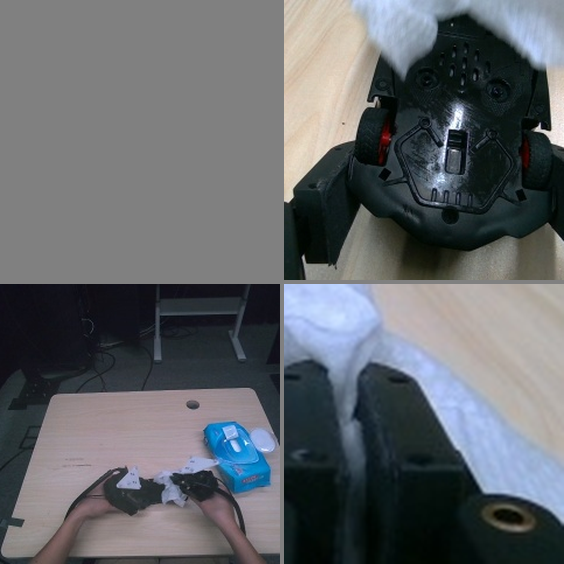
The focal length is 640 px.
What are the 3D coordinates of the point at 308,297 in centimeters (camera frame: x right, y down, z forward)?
(-1.8, -2.0, 9.9)

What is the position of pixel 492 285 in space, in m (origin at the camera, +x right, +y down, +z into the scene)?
(0.020, -0.043, 0.203)

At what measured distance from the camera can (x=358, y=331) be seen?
98 mm

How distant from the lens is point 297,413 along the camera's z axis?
0.261ft

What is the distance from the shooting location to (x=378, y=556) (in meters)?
0.078

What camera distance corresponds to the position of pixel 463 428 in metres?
0.120

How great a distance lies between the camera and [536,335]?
7.78 inches

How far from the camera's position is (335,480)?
0.233ft

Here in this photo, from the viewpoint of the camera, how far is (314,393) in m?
0.085

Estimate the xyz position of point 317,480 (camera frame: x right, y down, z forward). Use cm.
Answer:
(-1.2, 0.6, 7.1)

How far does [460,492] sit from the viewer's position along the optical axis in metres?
0.074

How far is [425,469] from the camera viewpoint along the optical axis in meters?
0.072
